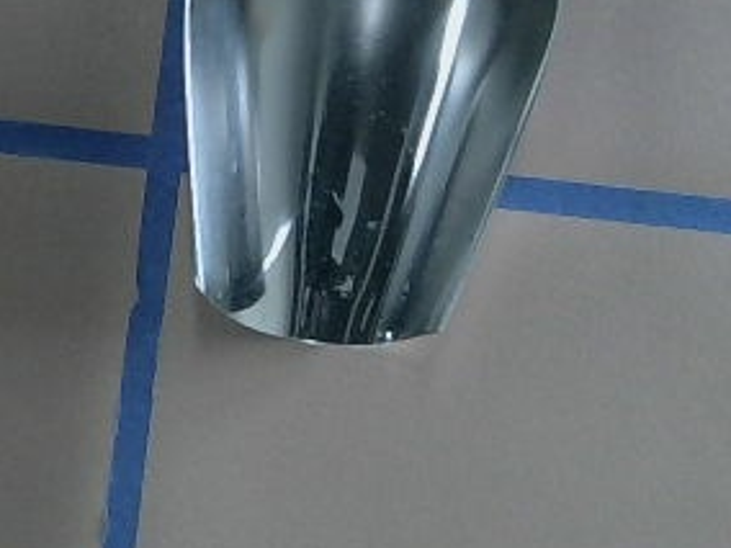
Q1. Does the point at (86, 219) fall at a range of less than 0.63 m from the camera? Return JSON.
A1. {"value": true}

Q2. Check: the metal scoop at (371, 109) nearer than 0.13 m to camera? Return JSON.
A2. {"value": false}

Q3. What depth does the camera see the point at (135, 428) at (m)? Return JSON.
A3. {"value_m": 0.351}

